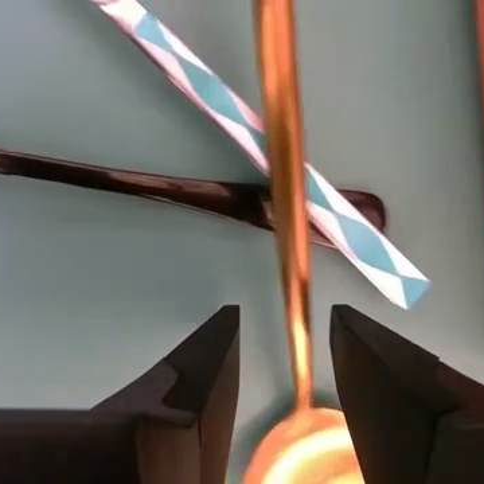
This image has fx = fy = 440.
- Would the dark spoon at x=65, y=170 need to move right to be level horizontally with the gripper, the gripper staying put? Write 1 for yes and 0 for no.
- 1
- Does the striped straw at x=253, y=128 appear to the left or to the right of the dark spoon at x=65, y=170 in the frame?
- right
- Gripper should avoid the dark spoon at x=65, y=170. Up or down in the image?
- down
